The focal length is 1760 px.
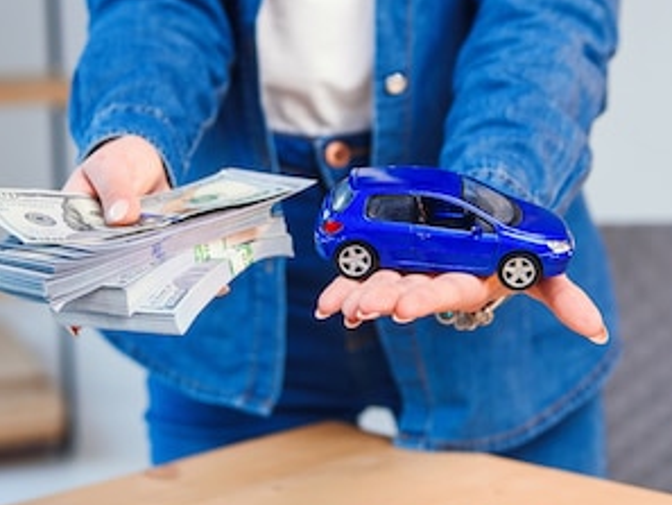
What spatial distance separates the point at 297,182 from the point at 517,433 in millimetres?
346

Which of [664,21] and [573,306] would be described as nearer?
[573,306]

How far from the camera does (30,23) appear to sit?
14.7ft

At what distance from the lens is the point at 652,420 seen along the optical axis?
189 cm

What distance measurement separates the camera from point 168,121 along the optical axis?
129cm

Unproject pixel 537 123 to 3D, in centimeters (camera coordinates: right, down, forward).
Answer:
(15, -9, 128)

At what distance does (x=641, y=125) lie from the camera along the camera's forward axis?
4416 mm

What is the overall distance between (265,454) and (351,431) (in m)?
0.09

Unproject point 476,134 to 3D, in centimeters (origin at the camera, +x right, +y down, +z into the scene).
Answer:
(10, -9, 128)

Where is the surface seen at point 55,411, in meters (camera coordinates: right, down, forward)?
(-0.59, 0.33, 3.68)

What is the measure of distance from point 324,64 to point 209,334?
0.24 metres

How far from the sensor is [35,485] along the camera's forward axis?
11.5 ft

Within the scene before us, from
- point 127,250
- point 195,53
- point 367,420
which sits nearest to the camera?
point 127,250

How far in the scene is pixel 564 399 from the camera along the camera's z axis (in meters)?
1.45

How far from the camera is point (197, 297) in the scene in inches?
42.2

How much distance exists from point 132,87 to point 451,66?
29 centimetres

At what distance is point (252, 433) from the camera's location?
5.02 feet

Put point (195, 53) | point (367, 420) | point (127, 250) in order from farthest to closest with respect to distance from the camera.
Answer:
point (367, 420)
point (195, 53)
point (127, 250)

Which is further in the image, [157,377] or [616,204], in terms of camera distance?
[616,204]

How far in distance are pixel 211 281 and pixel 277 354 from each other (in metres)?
0.35

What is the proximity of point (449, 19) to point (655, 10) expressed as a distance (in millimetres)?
3040

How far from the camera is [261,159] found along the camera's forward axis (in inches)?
57.2

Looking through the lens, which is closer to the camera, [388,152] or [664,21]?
[388,152]
